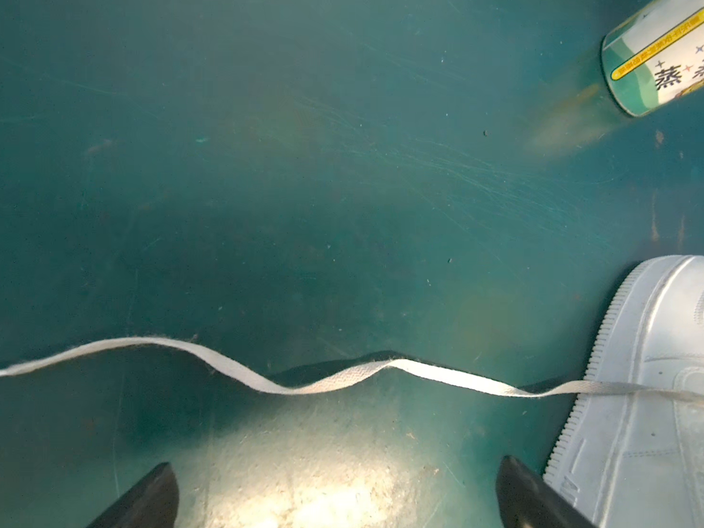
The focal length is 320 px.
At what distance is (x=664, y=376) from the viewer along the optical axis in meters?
0.197

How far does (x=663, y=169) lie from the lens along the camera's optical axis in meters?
0.343

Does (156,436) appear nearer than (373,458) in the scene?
Yes

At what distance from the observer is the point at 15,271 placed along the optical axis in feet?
0.371

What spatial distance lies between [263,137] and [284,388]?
11.6 centimetres

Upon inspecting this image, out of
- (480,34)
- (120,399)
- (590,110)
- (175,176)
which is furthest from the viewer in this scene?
(590,110)

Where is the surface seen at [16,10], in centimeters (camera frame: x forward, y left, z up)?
(12.8, 13.4, 9.4)

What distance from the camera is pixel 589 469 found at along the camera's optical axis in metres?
0.190

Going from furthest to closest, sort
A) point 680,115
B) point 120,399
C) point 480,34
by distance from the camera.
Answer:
point 680,115
point 480,34
point 120,399

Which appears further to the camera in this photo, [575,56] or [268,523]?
[575,56]

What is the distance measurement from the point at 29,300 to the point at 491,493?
0.821 feet

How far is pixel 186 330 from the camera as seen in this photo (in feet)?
0.441

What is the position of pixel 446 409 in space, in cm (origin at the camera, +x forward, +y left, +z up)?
(18.6, -5.5, -8.0)

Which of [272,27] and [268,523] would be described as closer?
[268,523]

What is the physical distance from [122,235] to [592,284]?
1.033 feet

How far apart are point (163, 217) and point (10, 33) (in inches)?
3.34

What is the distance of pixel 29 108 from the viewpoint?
124 millimetres

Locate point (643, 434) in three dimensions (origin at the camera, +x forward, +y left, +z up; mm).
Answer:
(185, -164, -90)

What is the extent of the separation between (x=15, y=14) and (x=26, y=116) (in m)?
0.040

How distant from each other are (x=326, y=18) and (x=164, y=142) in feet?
0.382

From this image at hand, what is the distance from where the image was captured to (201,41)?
6.26 inches

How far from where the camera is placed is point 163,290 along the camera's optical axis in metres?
0.133

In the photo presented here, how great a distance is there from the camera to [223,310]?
142mm
